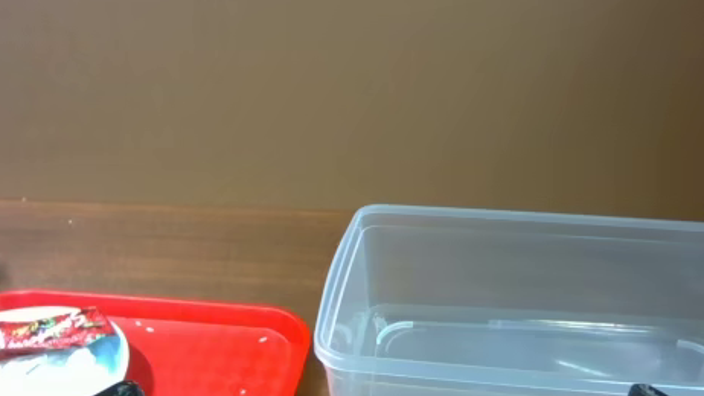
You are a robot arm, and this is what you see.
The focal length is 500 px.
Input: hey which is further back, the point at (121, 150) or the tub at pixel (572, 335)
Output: The point at (121, 150)
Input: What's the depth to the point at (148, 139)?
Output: 0.631 m
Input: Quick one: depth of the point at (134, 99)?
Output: 0.613 m
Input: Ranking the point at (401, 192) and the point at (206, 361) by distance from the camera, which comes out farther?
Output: The point at (401, 192)
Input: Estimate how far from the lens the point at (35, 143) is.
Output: 0.650 m
